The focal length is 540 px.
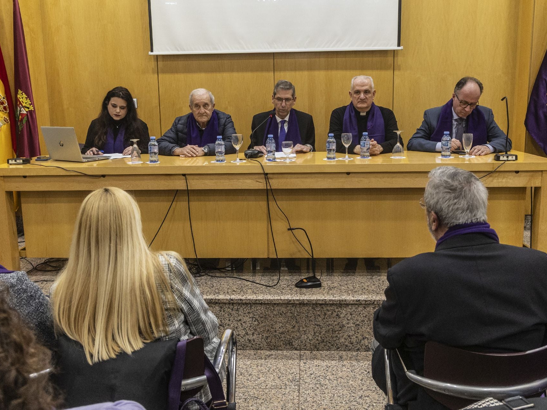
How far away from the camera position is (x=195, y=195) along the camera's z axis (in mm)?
3277

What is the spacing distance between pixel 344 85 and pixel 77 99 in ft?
8.29

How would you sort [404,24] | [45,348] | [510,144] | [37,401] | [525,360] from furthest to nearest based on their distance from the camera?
[404,24] > [510,144] > [525,360] > [45,348] > [37,401]

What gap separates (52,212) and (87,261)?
2042 millimetres

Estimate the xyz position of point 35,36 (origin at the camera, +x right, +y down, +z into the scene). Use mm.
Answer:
(-2189, -1556, 4949)

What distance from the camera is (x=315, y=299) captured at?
294 cm

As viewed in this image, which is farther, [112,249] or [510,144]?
[510,144]

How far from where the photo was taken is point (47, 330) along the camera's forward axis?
1.64 m

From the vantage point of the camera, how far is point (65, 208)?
11.0ft

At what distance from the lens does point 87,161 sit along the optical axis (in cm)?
343

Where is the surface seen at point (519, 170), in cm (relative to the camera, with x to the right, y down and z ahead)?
(139, -20, 305)

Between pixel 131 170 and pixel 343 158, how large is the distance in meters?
1.30

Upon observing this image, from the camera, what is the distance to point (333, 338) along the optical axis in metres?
2.96

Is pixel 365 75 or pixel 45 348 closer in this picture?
pixel 45 348

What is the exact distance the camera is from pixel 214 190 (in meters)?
3.28

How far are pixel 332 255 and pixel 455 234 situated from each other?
5.51 feet

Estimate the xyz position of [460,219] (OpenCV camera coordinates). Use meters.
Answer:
(0.58, 0.04, 1.66)

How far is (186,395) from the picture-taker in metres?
1.58

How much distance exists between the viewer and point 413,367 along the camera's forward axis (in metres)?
1.71

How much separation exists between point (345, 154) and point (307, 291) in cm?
104

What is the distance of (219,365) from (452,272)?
31.5 inches

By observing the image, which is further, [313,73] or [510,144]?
[313,73]

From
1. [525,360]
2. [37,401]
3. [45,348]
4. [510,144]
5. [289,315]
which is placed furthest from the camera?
[510,144]
